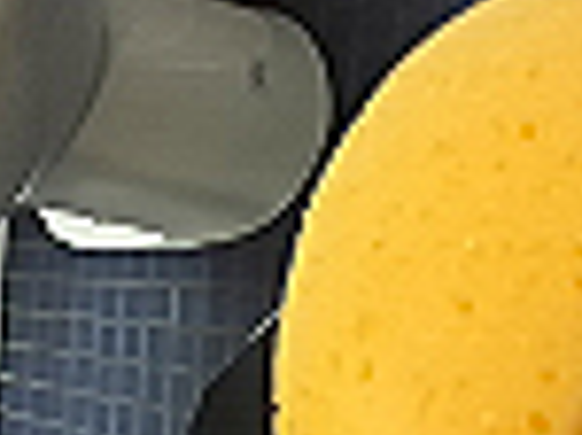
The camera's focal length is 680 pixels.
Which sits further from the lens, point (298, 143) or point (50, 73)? point (298, 143)
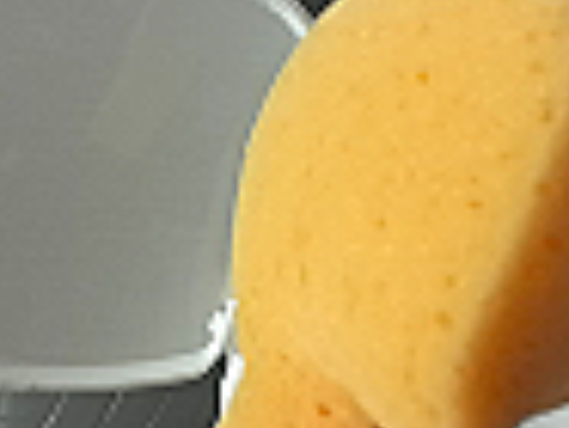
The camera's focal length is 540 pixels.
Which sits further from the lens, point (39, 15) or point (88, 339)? point (88, 339)
